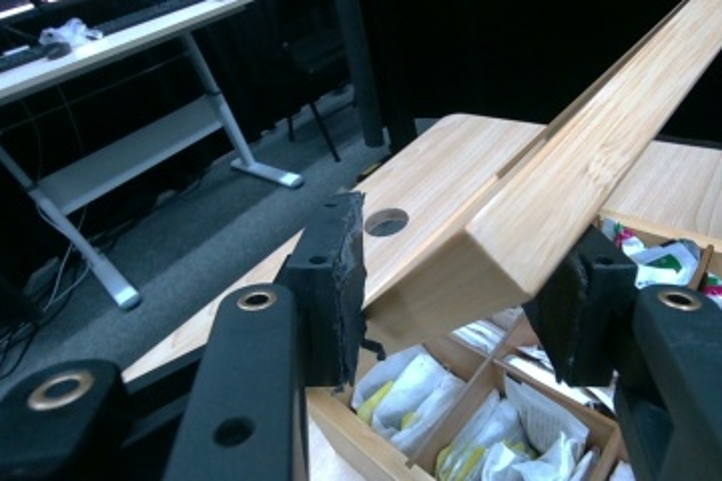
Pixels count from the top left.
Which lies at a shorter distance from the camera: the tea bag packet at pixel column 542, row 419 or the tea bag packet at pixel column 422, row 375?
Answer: The tea bag packet at pixel column 542, row 419.
